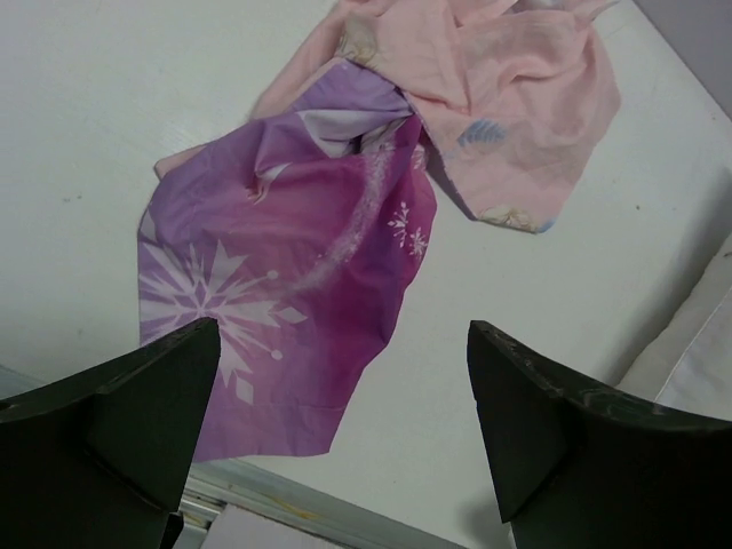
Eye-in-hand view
**Question:** Between the point at [325, 82] and the point at [124, 347], what's the distance (meters)?
**Answer:** About 0.275 m.

**Question:** what depth is the point at [325, 82] at
Give it in meters.
**Answer:** About 0.371 m.

**Question:** For this image, determine the depth of the point at [64, 511]. Give it in meters.
**Answer:** About 0.075 m.

**Question:** Say the depth of the point at [651, 85]. Give it in meters.
**Answer:** About 0.592 m.

**Question:** quick q: the point at [483, 452] farther from cam than the point at [309, 416]?
**Answer:** Yes.

**Question:** Please report the distance between the lens and the point at [443, 379]. Give it in meters.
**Answer:** About 0.488 m.

**Question:** How far from the camera would you say the point at [124, 347] is (meters)?
**Answer:** About 0.369 m.

